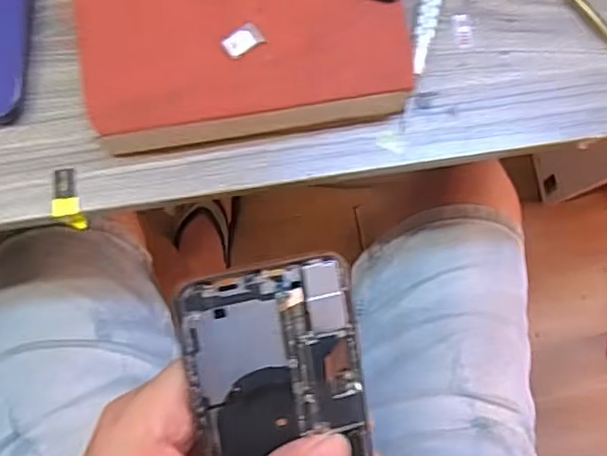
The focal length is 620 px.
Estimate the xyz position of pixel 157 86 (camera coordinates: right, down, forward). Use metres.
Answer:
(-0.070, -0.069, 0.302)

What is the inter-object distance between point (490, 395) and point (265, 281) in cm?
30.4

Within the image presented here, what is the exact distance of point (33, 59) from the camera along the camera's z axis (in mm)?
338

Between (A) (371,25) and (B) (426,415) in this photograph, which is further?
(B) (426,415)

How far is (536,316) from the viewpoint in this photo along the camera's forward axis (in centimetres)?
106.7

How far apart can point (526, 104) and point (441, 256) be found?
0.206 metres

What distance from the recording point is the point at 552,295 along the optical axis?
1.068 metres

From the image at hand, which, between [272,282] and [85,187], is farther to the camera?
[85,187]

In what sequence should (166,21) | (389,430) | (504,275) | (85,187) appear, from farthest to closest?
(504,275)
(389,430)
(85,187)
(166,21)

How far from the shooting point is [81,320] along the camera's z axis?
496mm

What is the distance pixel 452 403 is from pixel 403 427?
41mm

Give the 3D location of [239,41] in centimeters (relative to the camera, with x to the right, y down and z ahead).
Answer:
(-3.1, -9.1, 30.2)

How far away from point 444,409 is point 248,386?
0.868ft

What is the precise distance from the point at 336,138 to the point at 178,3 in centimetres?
10.6

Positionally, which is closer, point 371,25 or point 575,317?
point 371,25

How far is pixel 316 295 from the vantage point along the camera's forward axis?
249 mm

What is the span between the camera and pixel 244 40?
11.91 inches

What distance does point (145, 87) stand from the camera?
301 mm

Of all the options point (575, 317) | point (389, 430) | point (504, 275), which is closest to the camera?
point (389, 430)

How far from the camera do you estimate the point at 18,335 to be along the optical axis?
0.486 meters

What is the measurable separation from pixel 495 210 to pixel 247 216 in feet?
2.126

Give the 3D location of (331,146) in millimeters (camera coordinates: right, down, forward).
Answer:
(15, -45, 337)

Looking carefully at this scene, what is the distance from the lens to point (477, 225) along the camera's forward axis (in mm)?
533
